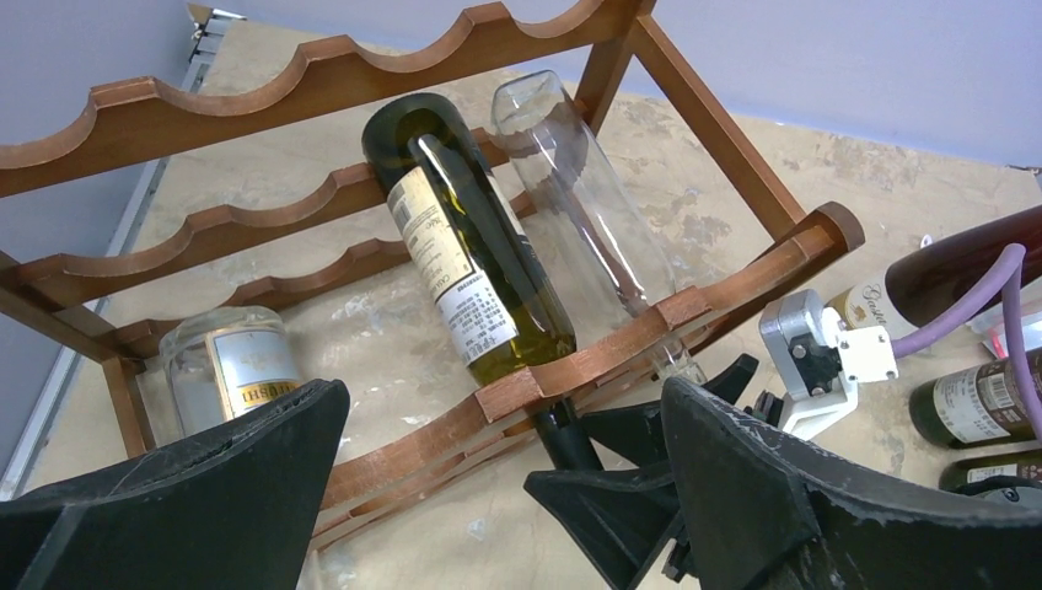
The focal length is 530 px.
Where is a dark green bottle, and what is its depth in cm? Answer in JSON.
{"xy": [497, 301], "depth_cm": 31.2}
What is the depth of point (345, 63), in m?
0.28
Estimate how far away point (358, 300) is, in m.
0.49
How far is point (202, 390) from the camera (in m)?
0.36
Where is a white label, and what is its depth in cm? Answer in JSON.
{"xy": [963, 414], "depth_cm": 49.5}
